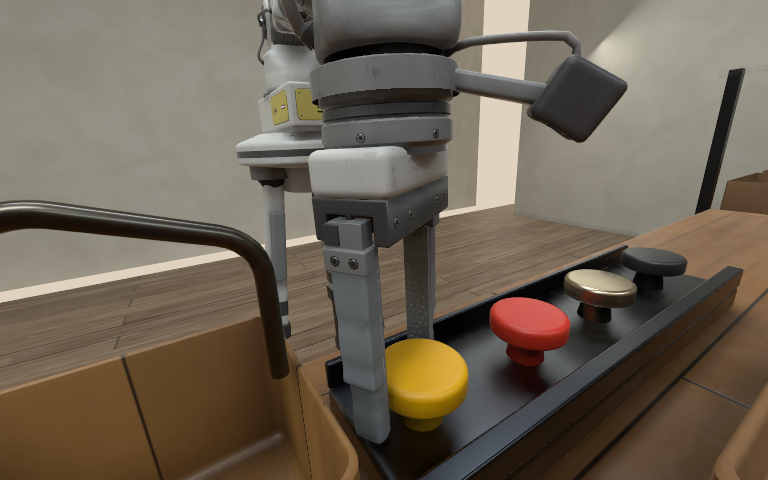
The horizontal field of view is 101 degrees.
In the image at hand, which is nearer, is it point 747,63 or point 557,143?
point 747,63

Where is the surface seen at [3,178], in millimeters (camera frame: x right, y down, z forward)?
(-2787, -450, 2339)

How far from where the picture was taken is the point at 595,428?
20.5cm

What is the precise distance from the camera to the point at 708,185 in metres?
1.053

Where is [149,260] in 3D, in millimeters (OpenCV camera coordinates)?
(-2143, 187, 2919)

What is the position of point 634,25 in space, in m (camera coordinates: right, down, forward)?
(2.238, -1.916, 2.853)

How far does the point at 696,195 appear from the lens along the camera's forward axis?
2708mm

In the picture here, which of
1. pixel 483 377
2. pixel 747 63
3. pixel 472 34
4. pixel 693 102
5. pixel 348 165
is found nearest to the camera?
pixel 348 165

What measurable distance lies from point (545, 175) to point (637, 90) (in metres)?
1.143

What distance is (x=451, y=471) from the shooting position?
140 millimetres

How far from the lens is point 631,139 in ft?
9.925

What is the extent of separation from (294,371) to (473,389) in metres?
0.126

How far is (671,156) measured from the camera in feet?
9.188

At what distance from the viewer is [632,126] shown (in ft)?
9.843

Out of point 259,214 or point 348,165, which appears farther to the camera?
point 259,214

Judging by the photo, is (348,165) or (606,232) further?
(606,232)

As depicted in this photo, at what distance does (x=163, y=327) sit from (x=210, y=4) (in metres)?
2.686

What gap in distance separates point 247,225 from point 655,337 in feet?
11.372

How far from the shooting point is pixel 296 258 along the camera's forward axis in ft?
9.619

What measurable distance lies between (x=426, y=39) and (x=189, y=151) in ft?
11.057

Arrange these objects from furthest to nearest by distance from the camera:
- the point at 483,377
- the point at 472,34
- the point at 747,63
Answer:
the point at 472,34
the point at 747,63
the point at 483,377

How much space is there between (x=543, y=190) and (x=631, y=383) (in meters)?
4.110

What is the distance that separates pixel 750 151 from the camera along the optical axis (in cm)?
240.7
